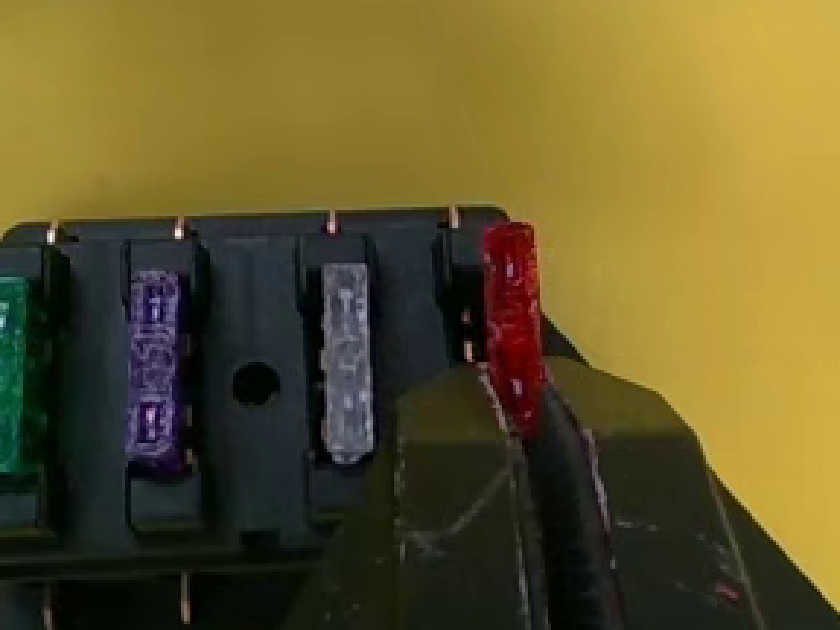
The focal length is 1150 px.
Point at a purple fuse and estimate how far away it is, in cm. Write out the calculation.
Position in the image: (158, 296)
Endpoints: (157, 272), (157, 473)
Apparent span = 473 - 272 = 201 px
Physical span: about 2.2 cm
Depth = focal length * physical span / apparent span = 1150 * 2.2 / 201 = 12.6 cm
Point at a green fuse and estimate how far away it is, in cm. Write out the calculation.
Position in the image: (10, 357)
Endpoints: (5, 278), (5, 476)
Apparent span = 476 - 278 = 198 px
Physical span: about 2.1 cm
Depth = focal length * physical span / apparent span = 1150 * 2.1 / 198 = 12.2 cm
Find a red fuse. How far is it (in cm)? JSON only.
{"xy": [514, 325], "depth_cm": 10.1}
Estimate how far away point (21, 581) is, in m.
0.12
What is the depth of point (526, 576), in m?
0.07
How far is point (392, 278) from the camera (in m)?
0.13
